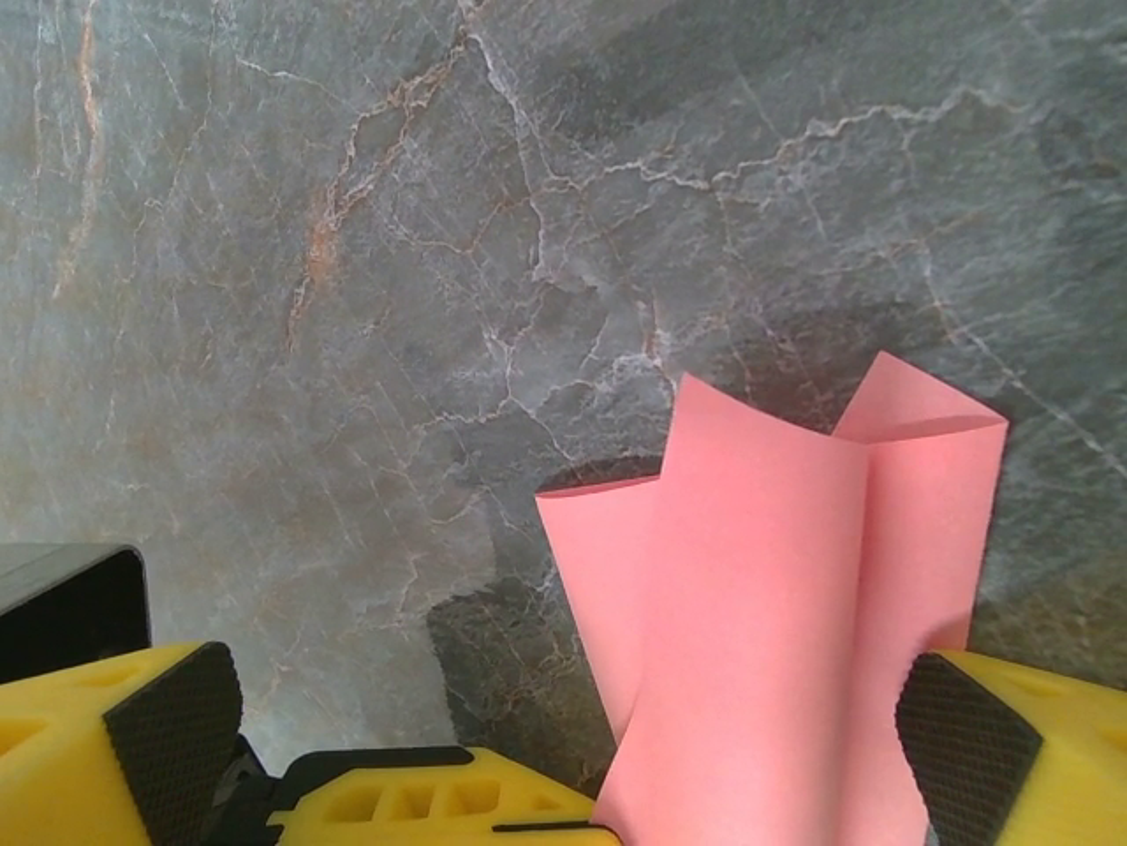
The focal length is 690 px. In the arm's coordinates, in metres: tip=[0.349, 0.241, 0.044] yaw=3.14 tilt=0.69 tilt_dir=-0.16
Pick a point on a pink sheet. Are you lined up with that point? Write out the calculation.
Pink sheet: pixel (761, 589)
Where the gripper would land if lowered vertically: (653, 608)
Error right in the image ≈ 0.018 m
Error up in the image ≈ 0.013 m
Image right, in the arm's axes = (cos(yaw), sin(yaw)) = (cos(3.14), sin(3.14)) = (-1.000, 0.002)
Image up, in the arm's axes = (-sin(yaw), cos(yaw)) = (-0.002, -1.000)
Move = error right × image right + error up × image up = 0.018 × (-1.000, 0.002) + 0.013 × (-0.002, -1.000) = (-0.018, -0.013) m
New position = tip + move = (0.349, 0.241) + (-0.018, -0.013) = (0.331, 0.228) m
Distance to move = √((-0.018)² + (-0.013)²) = 0.022 m
Lined up (within 0.02 m)? 0.022 ≥ 0.02, so no
